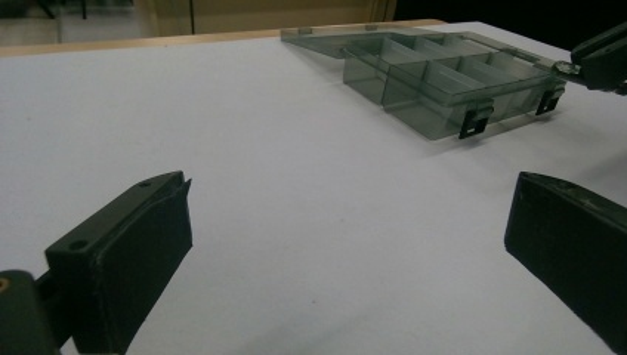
Query: How much distance separates the camera from point <181, 59> (centimetres)? Just the number.
Result: 34.1
Query: From where the camera stands, is point <595, 105> or point <2, 184> closer?
Result: point <2, 184>
Query: So how far is point <181, 59> from point <595, 105> (centimetres)? Just the number.
Result: 46.1
Query: Which is more close to camera, point <157, 79> or point <45, 93>?
Result: point <45, 93>
Query: Would you say point <200, 111> is behind point <414, 181>, depth-wise, from the camera's view? (Y/N)
Result: Y
